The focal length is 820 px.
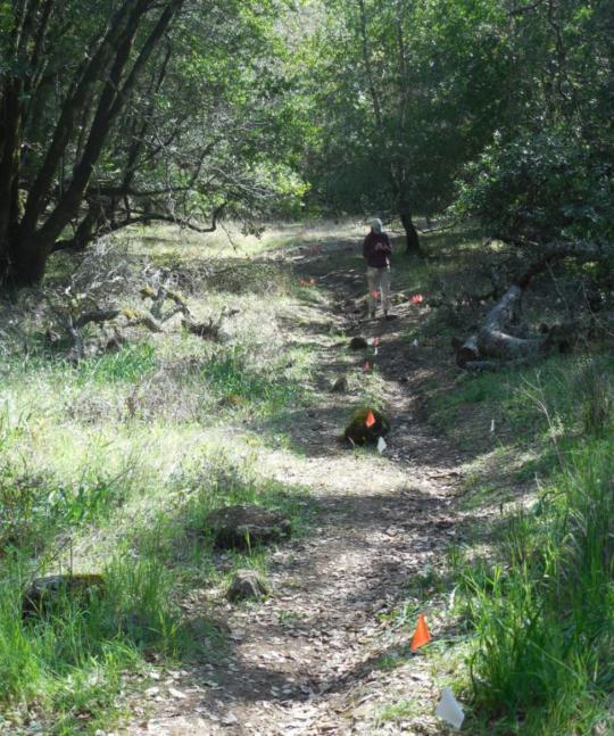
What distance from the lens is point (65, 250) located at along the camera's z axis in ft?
65.9

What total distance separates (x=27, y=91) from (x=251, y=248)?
15.1 metres

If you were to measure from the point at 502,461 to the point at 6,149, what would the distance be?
11.6 metres

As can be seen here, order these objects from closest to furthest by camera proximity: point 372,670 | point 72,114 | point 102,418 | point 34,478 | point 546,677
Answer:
point 546,677
point 372,670
point 34,478
point 102,418
point 72,114

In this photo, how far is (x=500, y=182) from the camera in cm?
1320

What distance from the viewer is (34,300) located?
14164 millimetres

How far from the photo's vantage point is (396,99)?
24109 mm

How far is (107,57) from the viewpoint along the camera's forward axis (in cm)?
1390

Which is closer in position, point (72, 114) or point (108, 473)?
point (108, 473)

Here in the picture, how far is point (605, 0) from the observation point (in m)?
12.4

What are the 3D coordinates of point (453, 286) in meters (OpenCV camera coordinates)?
(3.01, -1.69, 16.91)

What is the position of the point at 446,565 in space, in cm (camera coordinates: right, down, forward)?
(90, 128, 530)

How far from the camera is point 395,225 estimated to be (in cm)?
3288

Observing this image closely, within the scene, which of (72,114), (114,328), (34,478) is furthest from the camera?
(72,114)

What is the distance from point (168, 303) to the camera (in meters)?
15.2

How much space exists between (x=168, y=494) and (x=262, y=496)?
0.84 meters

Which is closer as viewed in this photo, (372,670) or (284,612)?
(372,670)

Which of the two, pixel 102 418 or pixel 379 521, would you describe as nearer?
pixel 379 521

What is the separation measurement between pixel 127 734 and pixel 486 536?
9.58 ft

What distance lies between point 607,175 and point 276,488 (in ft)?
23.5

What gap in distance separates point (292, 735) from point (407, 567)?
2056 mm

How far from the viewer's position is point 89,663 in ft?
12.8

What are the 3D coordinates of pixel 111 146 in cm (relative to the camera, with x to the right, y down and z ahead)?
(-433, -493, 1822)
